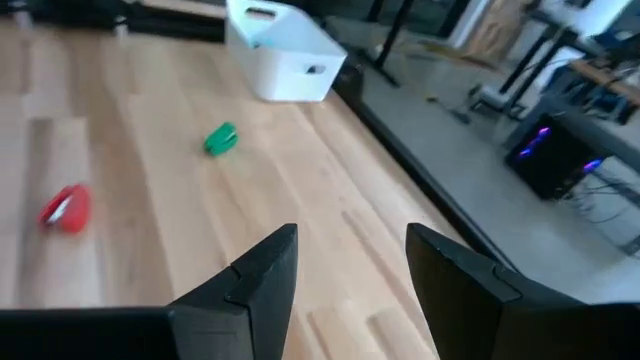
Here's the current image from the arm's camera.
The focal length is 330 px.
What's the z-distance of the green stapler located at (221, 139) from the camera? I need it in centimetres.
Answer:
35.4 centimetres
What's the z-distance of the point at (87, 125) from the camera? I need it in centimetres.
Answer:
32.6 centimetres
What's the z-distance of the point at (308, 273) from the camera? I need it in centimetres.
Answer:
28.8 centimetres
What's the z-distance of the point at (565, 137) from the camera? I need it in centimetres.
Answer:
228.9 centimetres
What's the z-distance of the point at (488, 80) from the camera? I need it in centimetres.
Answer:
400.8 centimetres
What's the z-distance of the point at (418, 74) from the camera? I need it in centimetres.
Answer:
358.3 centimetres
